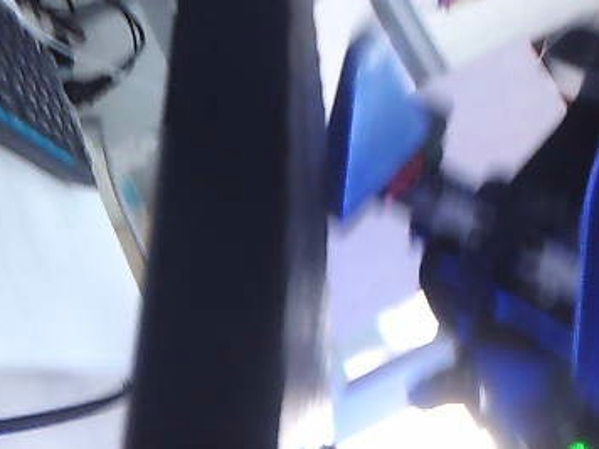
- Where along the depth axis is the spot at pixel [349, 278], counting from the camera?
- 76 centimeters
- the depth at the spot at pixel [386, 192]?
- 27 centimeters
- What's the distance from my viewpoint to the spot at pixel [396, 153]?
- 25 centimeters
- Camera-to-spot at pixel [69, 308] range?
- 50 centimeters
